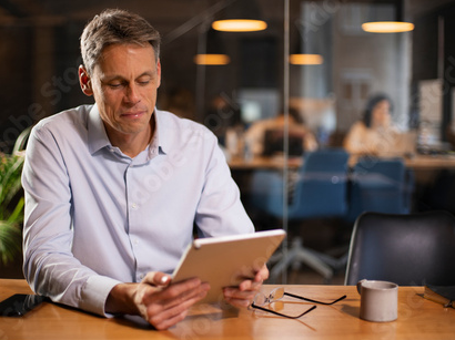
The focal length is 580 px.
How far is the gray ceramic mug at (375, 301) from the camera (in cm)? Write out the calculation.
Endpoints: (377, 280), (378, 322)
Physical size: about 11.1 cm
Size in the image = sqrt((378 - 377)^2 + (322 - 280)^2) = 42 px
Depth = focal length * physical size / size in the image = 580 * 11.1 / 42 = 153.3 cm
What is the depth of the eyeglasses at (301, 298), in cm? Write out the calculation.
Endpoints: (251, 306), (346, 295)
Physical size: about 27.6 cm
Size in the image = sqrt((346 - 251)^2 + (306 - 295)^2) = 96 px
Depth = focal length * physical size / size in the image = 580 * 27.6 / 96 = 166.8 cm
